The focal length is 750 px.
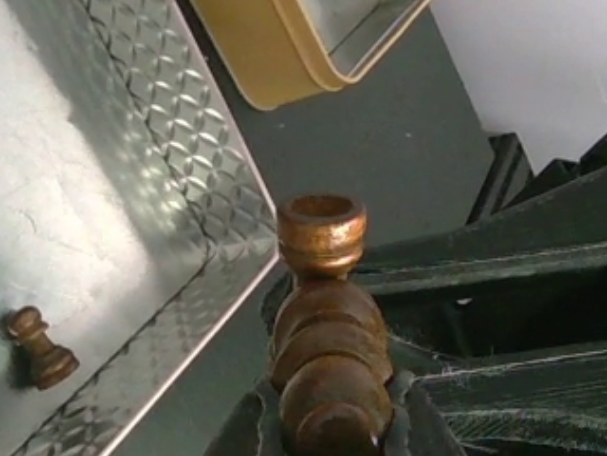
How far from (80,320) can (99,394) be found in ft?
0.102

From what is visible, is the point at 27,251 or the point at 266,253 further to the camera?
the point at 266,253

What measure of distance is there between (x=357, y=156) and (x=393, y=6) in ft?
0.338

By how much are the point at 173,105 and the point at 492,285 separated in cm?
20.4

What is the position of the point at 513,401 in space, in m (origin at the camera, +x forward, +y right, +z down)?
(0.115, 0.032, 0.026)

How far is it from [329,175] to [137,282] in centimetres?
15.5

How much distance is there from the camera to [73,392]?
278 millimetres

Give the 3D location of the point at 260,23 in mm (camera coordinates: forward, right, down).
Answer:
(346, -20, -96)

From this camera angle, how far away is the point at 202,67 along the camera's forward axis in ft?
0.949

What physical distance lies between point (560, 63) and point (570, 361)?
0.540m

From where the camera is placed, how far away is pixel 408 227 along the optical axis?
49.3 centimetres

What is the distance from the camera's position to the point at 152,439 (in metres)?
0.308

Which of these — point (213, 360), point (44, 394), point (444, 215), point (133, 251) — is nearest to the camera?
point (44, 394)

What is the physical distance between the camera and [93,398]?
27.1 centimetres

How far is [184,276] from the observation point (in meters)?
0.329

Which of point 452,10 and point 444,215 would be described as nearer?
point 444,215

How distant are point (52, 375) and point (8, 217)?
0.058m

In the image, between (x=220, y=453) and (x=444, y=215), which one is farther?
(x=444, y=215)

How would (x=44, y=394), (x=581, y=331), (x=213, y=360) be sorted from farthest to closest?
1. (x=213, y=360)
2. (x=44, y=394)
3. (x=581, y=331)

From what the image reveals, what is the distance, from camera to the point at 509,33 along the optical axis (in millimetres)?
608

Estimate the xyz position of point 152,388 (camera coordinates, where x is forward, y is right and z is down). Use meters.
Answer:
(0.257, -0.051, 0.053)

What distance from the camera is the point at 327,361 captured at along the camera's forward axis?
85 mm

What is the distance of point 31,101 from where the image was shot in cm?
27.9
